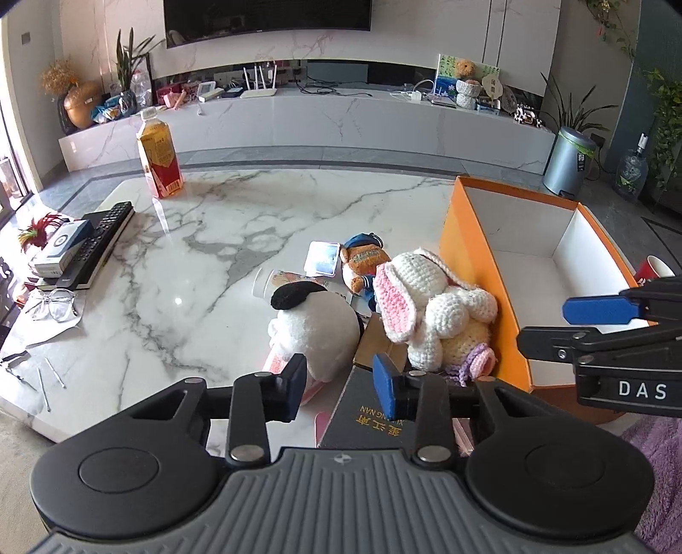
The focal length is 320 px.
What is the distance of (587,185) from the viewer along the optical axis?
1.738 metres

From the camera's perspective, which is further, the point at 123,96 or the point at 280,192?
the point at 123,96

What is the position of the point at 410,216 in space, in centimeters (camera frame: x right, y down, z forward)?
(11.5, -11.5, 51.3)

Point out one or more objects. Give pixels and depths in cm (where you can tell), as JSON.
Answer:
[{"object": "television", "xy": [267, 15]}, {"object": "knitted rabbit", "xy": [431, 302], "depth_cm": 24.3}, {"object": "brown card", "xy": [377, 341], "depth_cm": 27.3}, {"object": "dark book", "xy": [366, 421], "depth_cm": 22.3}, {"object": "orange box", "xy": [464, 238], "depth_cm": 34.0}, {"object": "red cup", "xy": [650, 268]}]

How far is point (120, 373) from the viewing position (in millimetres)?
291

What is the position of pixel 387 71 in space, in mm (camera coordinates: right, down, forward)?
(278, -1306, 1612)

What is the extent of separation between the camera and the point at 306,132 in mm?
1640

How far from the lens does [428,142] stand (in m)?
1.654

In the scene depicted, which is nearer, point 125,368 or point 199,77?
point 125,368

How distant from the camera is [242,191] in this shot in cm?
55.8

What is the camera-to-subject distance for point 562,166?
1.429m

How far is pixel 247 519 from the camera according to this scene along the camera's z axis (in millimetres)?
41

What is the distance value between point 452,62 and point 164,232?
6.058 ft

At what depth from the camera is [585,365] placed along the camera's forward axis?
11.1 centimetres

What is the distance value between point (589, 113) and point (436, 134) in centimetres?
122.0

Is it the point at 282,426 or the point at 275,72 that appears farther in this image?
the point at 275,72

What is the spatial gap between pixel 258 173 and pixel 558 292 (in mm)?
588

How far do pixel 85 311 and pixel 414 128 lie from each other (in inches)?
68.31
